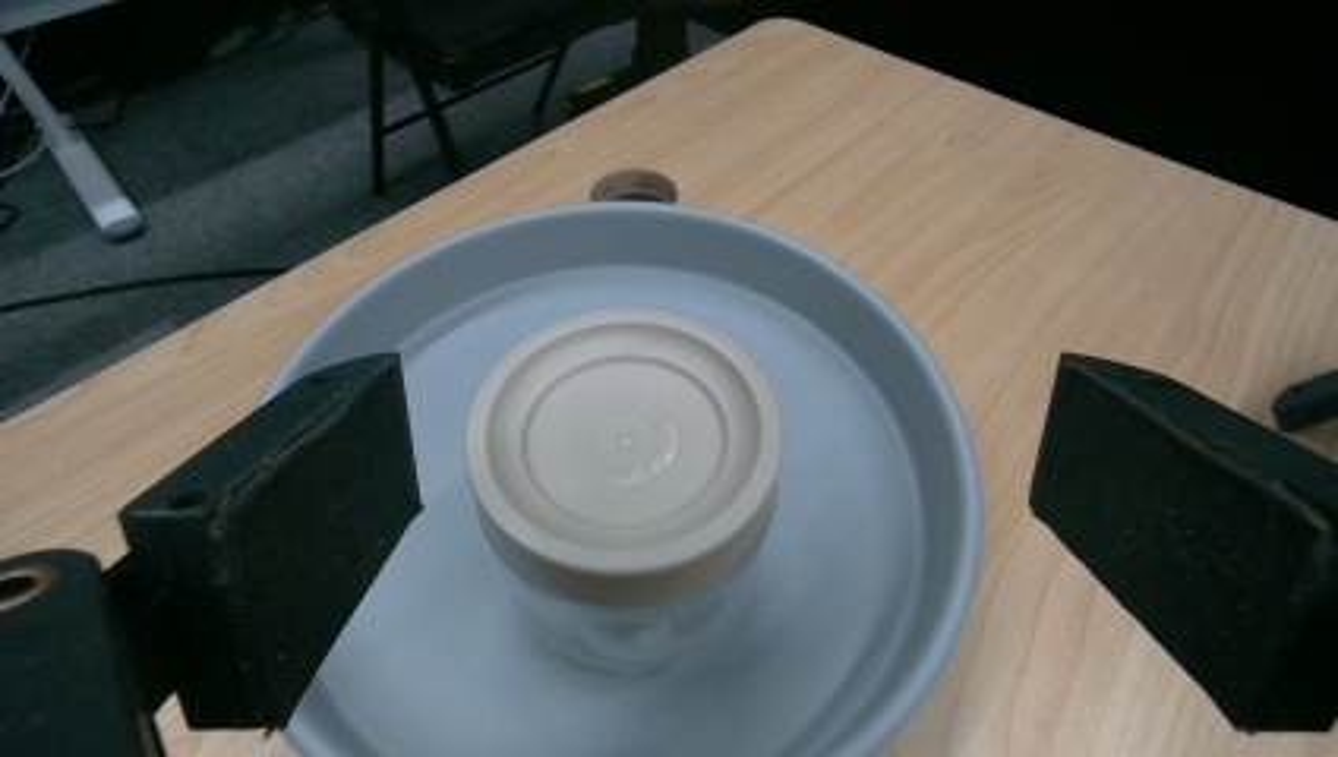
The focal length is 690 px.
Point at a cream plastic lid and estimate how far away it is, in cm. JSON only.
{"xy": [626, 417], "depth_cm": 17.6}
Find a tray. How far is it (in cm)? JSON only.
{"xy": [440, 682], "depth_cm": 21.5}
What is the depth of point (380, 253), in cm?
36.3
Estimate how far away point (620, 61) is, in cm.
171.8
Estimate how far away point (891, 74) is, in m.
0.480
